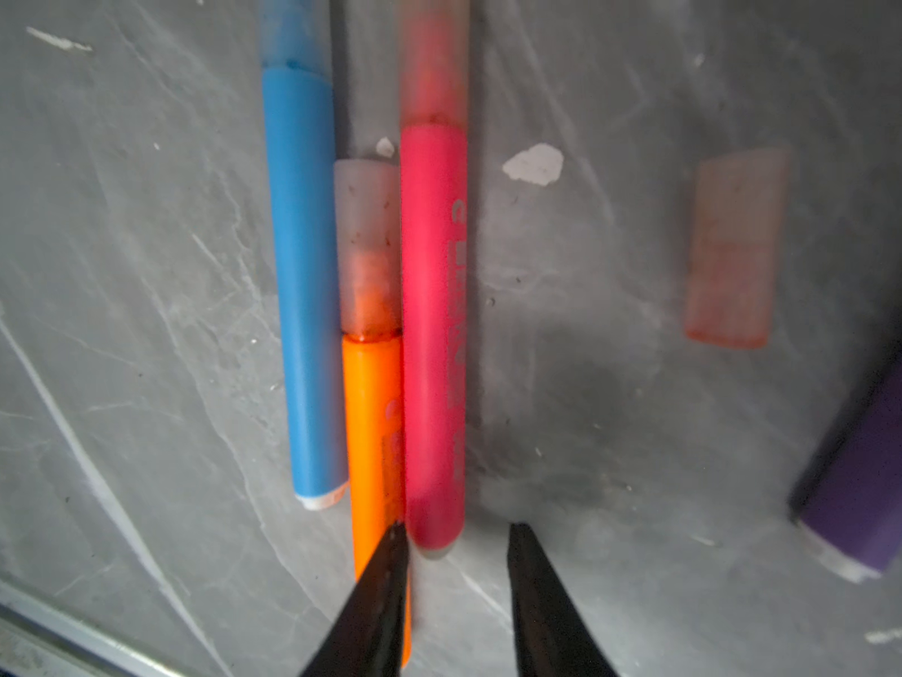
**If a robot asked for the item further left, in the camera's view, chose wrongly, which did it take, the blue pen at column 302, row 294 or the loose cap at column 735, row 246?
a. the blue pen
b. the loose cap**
b

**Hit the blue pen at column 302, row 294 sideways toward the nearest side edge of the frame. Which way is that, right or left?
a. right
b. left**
b

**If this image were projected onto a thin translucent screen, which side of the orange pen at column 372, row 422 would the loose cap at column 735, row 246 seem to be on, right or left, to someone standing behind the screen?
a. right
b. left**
b

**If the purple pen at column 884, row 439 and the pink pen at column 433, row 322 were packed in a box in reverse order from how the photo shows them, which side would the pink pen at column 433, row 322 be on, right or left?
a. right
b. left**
a

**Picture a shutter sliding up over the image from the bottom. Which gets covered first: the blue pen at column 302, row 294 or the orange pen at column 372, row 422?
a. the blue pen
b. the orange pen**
b

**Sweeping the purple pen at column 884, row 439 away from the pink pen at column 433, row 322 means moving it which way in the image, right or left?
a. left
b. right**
b

